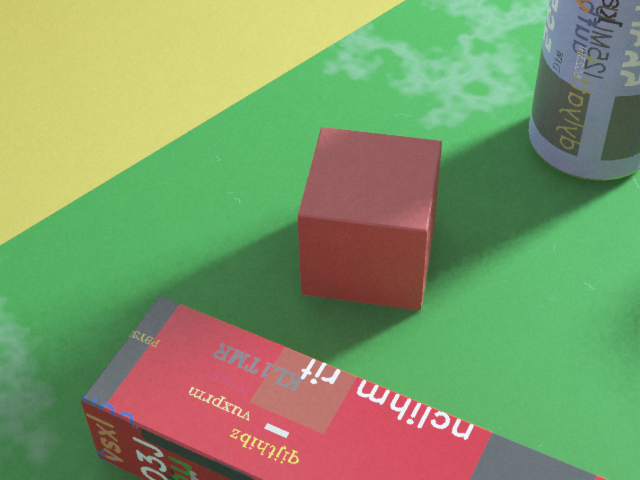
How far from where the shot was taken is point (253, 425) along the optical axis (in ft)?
1.201

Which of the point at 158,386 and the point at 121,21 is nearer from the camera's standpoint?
the point at 158,386

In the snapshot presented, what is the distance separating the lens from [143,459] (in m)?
0.384

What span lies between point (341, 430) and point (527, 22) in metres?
0.265

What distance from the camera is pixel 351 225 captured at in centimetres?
41.2

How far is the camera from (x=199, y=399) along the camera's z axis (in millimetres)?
373

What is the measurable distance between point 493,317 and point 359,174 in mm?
75

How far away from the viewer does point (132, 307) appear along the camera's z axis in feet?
1.461

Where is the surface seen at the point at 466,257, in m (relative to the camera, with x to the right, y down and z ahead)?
(0.058, 0.007, 0.459)

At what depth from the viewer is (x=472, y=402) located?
41.5cm

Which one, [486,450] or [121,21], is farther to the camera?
[121,21]

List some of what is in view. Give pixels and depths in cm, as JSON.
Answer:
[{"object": "cube", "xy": [369, 217], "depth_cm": 41.1}]

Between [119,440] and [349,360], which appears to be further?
[349,360]

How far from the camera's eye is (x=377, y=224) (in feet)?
1.343

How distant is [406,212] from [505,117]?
0.118 metres

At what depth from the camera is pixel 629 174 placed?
0.480 m

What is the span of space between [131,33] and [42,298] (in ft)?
4.363

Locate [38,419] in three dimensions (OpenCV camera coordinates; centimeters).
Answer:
(-10.0, 6.4, 41.3)
